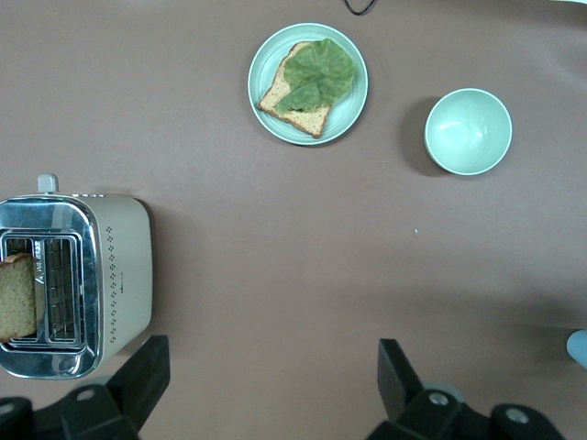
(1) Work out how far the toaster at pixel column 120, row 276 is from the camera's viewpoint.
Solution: Depth: 0.518 meters.
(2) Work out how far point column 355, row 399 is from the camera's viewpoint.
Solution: Depth: 0.645 meters.
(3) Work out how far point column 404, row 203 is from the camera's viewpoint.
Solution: Depth: 0.618 meters.
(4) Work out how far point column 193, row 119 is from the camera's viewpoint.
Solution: Depth: 0.620 meters.
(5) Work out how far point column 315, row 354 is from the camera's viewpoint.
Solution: Depth: 0.642 meters.
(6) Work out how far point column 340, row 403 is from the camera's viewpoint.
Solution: Depth: 0.646 meters.
